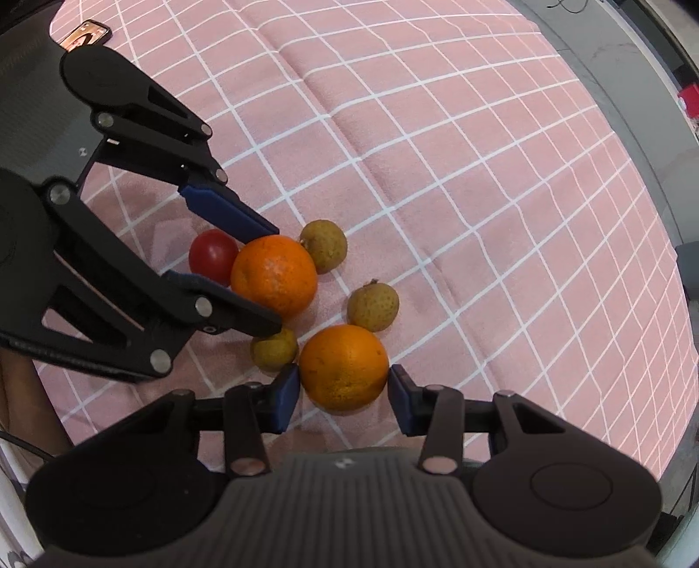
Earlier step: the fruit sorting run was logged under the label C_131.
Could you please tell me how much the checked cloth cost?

Sorry, the photo doesn't show what the cloth cost.

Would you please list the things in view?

Two black grippers, orange fruits, small greenish fruits, a red round fruit, a checked cloth, a phone

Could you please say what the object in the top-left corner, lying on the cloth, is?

It looks like a phone.

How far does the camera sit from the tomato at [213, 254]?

157 mm

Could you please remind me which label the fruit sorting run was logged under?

C_131

